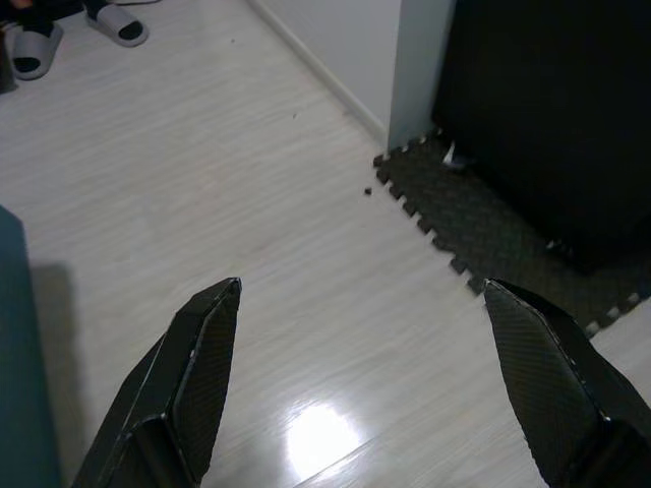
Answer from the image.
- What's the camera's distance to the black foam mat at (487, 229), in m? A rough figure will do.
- 0.85 meters.
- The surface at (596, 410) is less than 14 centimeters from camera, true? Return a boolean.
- True
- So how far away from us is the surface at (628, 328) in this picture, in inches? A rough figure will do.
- 30 inches.
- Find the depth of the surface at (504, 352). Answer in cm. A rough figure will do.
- 10 centimeters.
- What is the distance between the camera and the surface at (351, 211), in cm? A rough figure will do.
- 92 centimeters.
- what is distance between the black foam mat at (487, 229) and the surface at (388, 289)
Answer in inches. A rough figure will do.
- 9 inches.
